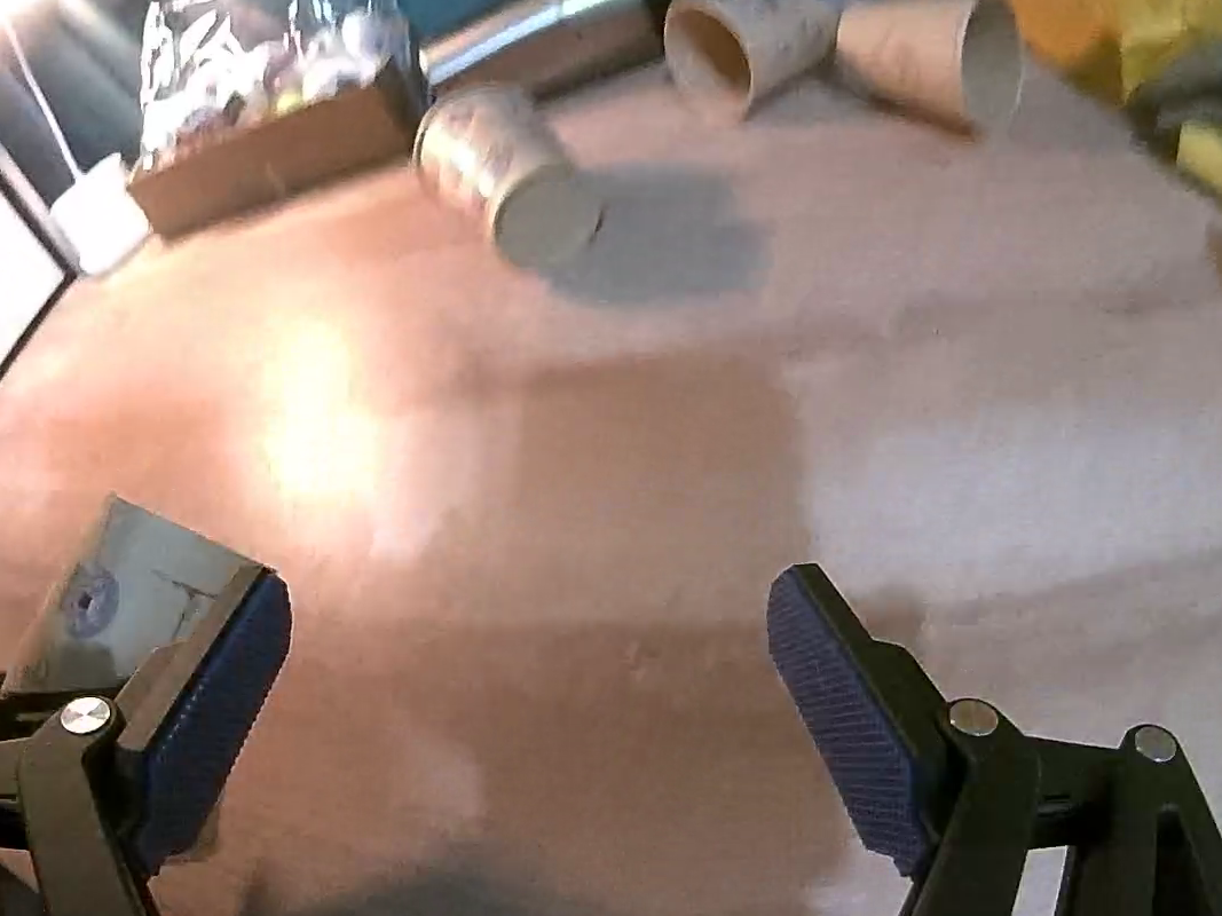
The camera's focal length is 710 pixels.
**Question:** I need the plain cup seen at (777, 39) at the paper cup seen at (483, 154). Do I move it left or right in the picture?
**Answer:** Left

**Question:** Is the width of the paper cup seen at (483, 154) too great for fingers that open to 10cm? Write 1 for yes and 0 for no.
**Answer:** 0

